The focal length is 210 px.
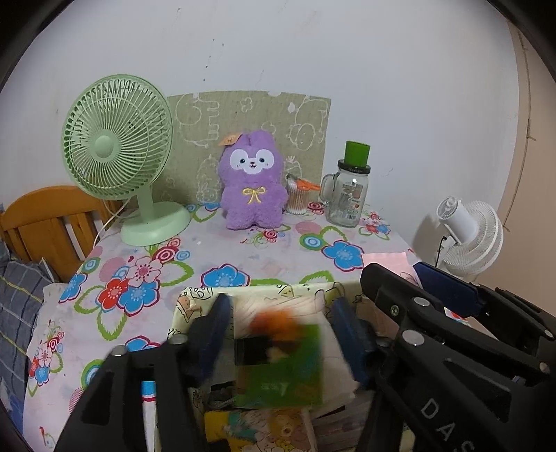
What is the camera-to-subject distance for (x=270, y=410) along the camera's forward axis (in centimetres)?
10.8

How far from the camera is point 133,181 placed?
275 mm

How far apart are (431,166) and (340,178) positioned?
42.7 cm

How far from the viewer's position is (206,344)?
2.86 inches

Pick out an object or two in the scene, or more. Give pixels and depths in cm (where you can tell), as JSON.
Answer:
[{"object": "desk", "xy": [278, 254], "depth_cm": 36.8}, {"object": "fabric storage box", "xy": [195, 299], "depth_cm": 16.0}, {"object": "blurred green tissue pack", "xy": [285, 365]}]

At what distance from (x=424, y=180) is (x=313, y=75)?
0.492 metres

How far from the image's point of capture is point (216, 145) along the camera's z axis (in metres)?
0.451

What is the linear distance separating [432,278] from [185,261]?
34.1cm

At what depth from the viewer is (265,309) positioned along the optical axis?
170mm

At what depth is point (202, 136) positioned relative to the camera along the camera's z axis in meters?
0.432

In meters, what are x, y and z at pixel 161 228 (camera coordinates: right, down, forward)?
(-0.236, -0.028, 0.379)

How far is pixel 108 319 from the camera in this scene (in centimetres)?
21.5

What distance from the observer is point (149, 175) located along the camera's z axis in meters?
0.290

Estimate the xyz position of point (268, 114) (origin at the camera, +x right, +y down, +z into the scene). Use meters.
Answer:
(-0.027, -0.297, 0.429)

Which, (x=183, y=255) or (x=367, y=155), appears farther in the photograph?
(x=367, y=155)

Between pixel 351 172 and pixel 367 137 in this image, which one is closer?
pixel 351 172

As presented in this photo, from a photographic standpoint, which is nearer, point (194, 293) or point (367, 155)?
point (194, 293)

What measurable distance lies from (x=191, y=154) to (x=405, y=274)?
50.0 centimetres
